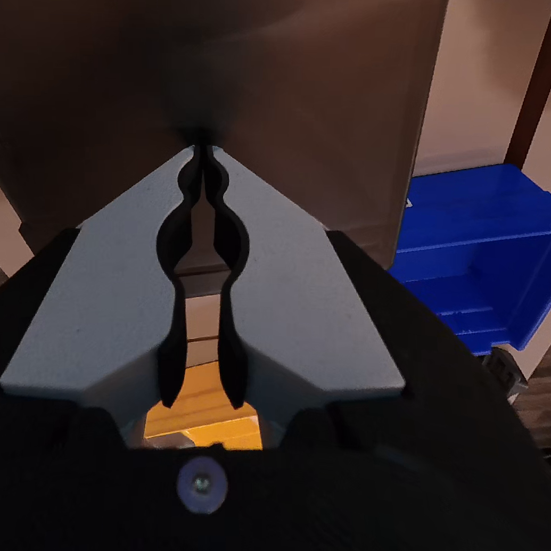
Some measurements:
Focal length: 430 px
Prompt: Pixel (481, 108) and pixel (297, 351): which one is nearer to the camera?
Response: pixel (297, 351)

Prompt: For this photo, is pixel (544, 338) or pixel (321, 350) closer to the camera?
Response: pixel (321, 350)

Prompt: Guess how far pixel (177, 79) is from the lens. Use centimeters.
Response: roughly 12.2cm

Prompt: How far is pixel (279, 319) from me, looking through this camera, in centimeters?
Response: roughly 7.9cm

